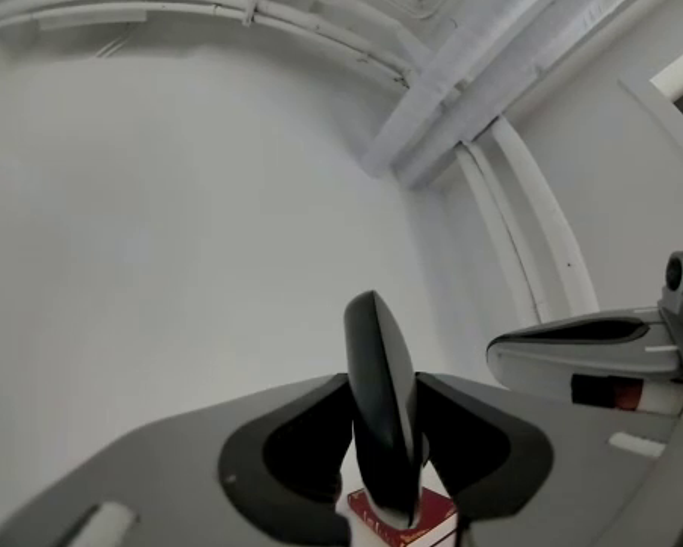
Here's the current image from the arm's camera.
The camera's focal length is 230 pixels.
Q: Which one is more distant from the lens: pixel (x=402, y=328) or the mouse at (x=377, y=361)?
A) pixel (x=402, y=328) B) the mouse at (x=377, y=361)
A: A)
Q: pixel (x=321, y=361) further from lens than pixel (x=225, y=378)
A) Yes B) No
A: A)
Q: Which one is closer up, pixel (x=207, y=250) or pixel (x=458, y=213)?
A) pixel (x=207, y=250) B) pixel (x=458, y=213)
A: A)
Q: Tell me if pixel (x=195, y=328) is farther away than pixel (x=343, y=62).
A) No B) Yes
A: A)
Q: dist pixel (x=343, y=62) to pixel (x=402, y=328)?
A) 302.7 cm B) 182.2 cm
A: B)
